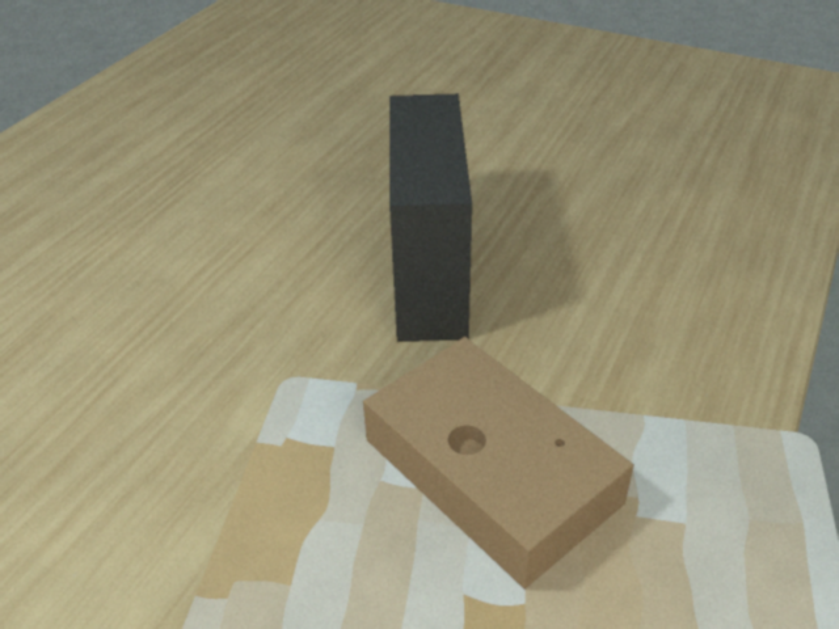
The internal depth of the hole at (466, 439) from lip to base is 0.012m.
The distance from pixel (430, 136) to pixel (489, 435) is 0.205m.
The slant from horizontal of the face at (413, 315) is 90 degrees.
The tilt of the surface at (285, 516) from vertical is 90 degrees.
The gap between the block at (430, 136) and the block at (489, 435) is 0.034m.
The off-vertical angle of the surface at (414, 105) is 90 degrees.
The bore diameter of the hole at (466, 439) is 0.021m.
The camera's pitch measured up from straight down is 48 degrees.
